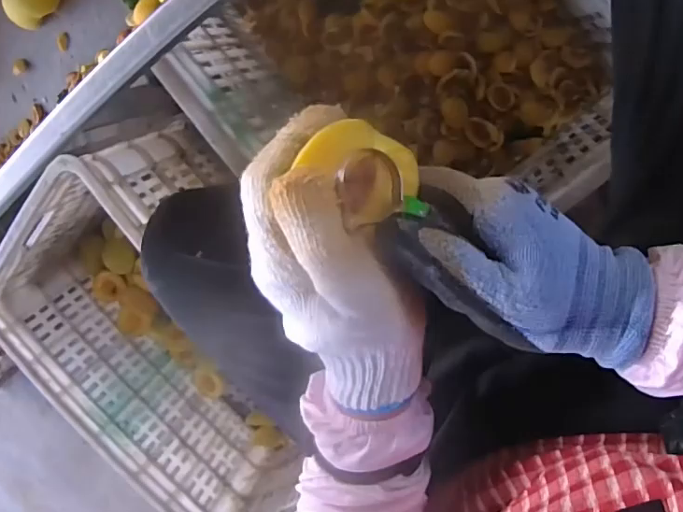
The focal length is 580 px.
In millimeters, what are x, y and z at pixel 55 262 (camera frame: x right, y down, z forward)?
(-445, 21, 824)

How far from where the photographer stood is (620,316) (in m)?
0.24

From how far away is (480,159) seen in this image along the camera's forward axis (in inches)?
25.68

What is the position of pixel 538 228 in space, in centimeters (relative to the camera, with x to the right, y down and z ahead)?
(8.4, -1.0, 23.8)

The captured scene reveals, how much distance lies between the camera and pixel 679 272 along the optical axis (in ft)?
0.82

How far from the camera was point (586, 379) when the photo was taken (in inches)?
12.01

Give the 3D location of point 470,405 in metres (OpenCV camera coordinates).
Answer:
(0.094, 0.111, 0.409)

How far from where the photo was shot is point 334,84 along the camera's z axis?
669 millimetres

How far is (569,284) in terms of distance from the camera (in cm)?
23.7

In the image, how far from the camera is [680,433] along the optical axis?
0.798ft

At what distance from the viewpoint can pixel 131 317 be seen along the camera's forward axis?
0.89 metres

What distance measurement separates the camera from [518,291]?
9.19 inches
